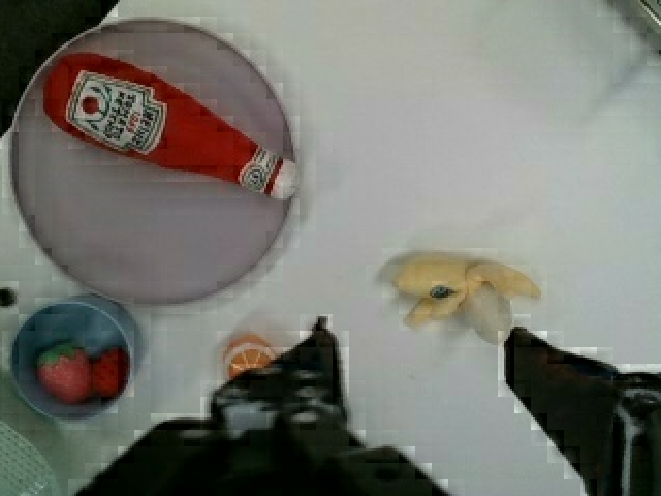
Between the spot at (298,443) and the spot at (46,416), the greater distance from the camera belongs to the spot at (46,416).
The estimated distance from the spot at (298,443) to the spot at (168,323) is 0.491 m.
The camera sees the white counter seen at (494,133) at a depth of 0.598 m.
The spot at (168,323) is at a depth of 0.570 m.
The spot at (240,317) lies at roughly 0.572 m from the camera.
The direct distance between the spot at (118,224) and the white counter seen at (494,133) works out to 0.355 m.
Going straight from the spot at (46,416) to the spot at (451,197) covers 0.403 m.
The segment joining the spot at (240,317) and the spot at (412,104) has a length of 0.251 m.
